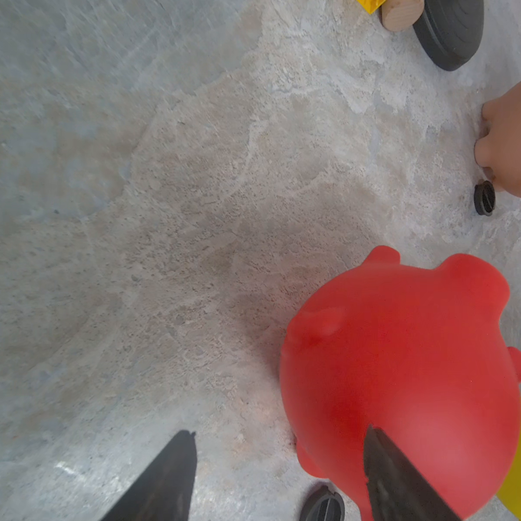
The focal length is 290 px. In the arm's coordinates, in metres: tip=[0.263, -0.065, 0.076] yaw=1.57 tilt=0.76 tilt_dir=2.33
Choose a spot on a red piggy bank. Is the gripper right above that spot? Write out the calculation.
Red piggy bank: pixel (397, 357)
Going straight down, the gripper lands at: (210, 383)
Gap right in the image ≈ 0.040 m
Gap up in the image ≈ 0.022 m
Image right, in the arm's axes = (cos(yaw), sin(yaw)) = (cos(1.57), sin(1.57)) = (0.001, 1.000)
Image up, in the arm's axes = (-sin(yaw), cos(yaw)) = (-1.000, 0.001)
Move = gap right × image right + gap up × image up = 0.040 × (0.001, 1.000) + 0.022 × (-1.000, 0.001) = (-0.022, 0.040) m
Goal = tip + move = (0.263, -0.065) + (-0.022, 0.040) = (0.241, -0.025) m
Length of the move = √((-0.022)² + 0.040²) = 0.046 m
Lined up (within 0.02 m)? 0.046 ≥ 0.02, so no
